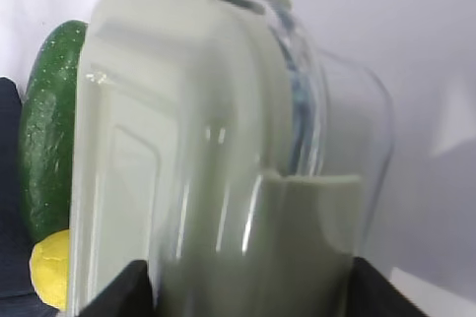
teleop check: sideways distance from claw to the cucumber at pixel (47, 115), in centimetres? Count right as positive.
-11
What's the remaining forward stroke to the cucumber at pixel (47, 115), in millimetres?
174
